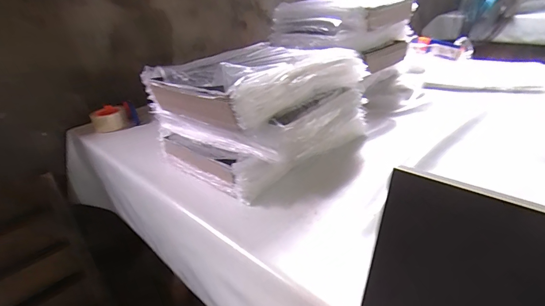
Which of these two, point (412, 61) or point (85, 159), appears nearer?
point (85, 159)

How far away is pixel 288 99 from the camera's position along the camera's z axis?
64.7 cm

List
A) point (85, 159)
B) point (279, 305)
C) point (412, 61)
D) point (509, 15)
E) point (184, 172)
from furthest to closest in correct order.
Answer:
1. point (509, 15)
2. point (412, 61)
3. point (85, 159)
4. point (184, 172)
5. point (279, 305)

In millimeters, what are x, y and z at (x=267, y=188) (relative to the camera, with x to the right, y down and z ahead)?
(-9, 68, 662)

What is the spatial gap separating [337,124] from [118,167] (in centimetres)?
53.5

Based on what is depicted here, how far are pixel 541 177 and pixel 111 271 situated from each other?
47.68 inches

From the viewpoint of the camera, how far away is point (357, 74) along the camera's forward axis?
2.562 feet

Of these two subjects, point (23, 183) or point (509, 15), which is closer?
point (23, 183)

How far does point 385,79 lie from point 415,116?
1.085 ft

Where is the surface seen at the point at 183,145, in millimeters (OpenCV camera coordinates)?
(-195, -16, 763)

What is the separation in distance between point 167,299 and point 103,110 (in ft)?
2.280

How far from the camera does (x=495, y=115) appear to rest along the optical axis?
2.807 feet

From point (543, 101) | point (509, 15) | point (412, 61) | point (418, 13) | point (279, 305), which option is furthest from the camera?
point (418, 13)

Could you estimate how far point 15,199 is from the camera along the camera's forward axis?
1.019 meters

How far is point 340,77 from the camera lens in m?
0.741

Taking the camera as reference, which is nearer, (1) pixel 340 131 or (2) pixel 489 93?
(1) pixel 340 131

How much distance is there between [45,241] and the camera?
41.60 inches

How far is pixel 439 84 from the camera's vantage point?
1047 millimetres

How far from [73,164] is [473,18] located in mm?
1967

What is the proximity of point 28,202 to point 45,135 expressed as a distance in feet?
0.664

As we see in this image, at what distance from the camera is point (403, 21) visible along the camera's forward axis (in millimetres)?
1132

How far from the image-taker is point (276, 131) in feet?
1.967

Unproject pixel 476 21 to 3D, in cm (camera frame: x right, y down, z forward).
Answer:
(107.1, -69.1, 182.7)
